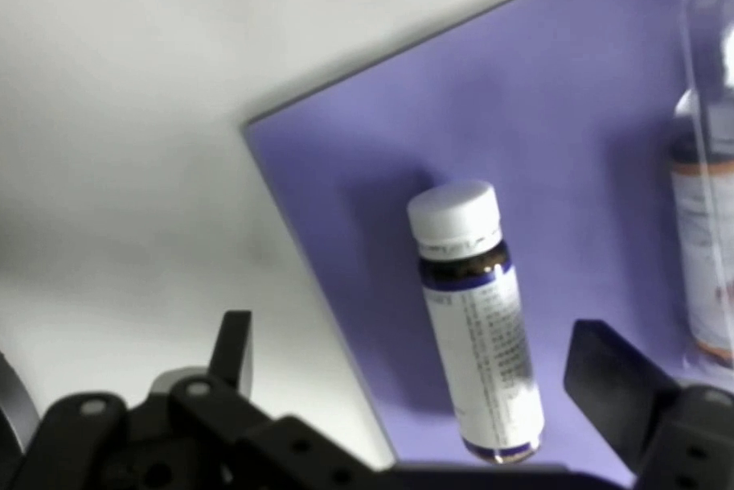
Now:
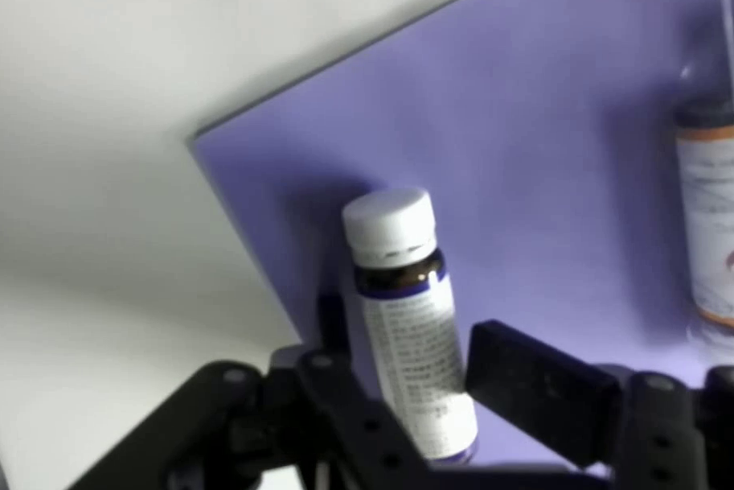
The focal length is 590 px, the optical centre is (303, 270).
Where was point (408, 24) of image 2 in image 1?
[457, 26]
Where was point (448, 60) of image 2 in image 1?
[493, 63]
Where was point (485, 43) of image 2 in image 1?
[531, 48]
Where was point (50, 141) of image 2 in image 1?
[112, 120]
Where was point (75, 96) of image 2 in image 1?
[139, 79]
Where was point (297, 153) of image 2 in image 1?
[343, 144]
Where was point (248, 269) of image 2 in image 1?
[288, 253]
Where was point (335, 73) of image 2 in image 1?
[384, 70]
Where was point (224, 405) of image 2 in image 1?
on the gripper
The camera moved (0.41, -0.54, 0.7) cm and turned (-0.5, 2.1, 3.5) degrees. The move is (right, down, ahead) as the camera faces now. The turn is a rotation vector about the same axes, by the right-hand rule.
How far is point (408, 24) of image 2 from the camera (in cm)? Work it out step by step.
Match in image 1: (457, 26)
Lens distortion: small
Without the rotation = (457, 26) rotated by (0.5, -2.1, -3.5) degrees = (419, 14)
Shift in x = 419 - 408 = 11 px
Pixels from centre = 419 - 303 = 116 px
Depth = (focal length · move right - pixels from centre · move ahead) / shift = (590 · 0.41 - 116 · 0.7) / 11 = (241.9 - 81.2) / 11 = 160.7 / 11 = 14.6 cm
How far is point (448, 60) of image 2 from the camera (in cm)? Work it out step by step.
Match in image 1: (493, 63)
Lens distortion: small
Without the rotation = (493, 63) rotated by (0.5, -2.1, -3.5) degrees = (457, 49)
Shift in y = 49 - 60 = -11 px
Pixels from centre = 49 - 270 = -221 px
Depth = (focal length · move down - pixels from centre · move ahead) / shift = (590 · (-0.54) - (-221) · 0.7) / (-11) = (-318.6 - (-154.7)) / (-11) = -163.9 / (-11) = 14.9 cm
